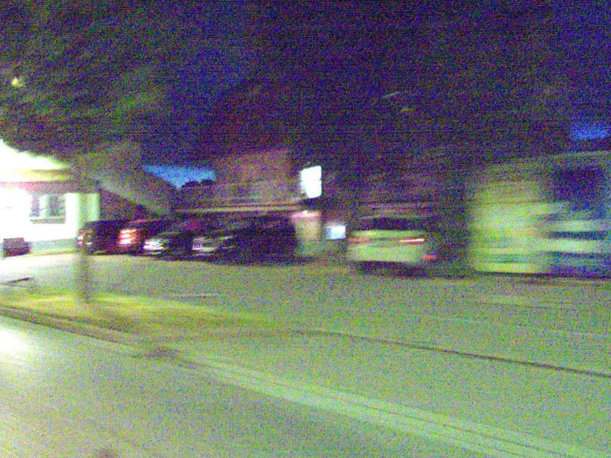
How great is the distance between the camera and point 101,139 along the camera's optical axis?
28.5 ft

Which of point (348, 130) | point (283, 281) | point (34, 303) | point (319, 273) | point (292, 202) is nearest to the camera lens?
point (34, 303)

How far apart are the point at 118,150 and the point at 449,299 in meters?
6.06

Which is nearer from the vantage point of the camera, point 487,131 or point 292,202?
point 487,131

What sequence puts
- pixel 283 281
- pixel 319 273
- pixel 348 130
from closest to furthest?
pixel 283 281 → pixel 319 273 → pixel 348 130

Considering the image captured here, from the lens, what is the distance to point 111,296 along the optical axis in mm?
9985

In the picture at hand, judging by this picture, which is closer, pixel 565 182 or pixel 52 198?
pixel 565 182

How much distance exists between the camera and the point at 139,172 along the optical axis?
30.6m

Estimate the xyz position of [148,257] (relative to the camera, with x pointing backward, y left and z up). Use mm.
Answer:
(-20336, 6276, -1110)

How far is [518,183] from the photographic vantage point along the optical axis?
10.9m

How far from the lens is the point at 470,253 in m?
11.0

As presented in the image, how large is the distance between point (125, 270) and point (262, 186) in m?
13.2

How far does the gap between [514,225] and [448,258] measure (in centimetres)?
192

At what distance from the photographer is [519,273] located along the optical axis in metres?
10.6

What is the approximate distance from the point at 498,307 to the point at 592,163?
3.65 m

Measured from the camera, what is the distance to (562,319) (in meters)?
7.07

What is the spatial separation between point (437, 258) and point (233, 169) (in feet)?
64.6

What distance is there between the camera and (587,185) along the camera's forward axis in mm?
10094

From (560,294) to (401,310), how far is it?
270 centimetres

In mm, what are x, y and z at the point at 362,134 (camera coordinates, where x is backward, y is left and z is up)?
(-16981, -1814, 2952)

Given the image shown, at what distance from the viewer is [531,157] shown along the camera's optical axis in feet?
37.9

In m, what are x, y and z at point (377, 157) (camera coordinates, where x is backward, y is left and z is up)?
(-16.30, -2.20, 2.13)

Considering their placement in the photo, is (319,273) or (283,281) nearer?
(283,281)
